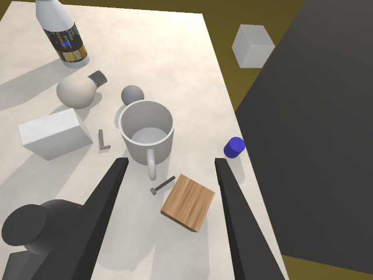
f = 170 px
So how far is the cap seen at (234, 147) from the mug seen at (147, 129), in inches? roughly 6.4in
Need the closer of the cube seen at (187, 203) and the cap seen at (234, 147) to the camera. Closer: the cube
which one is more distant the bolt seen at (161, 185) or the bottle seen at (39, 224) That's the bolt.
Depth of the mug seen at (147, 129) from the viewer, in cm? It's about 31.9cm away.
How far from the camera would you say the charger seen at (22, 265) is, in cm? I'd say 18.4cm.
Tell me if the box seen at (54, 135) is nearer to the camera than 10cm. no
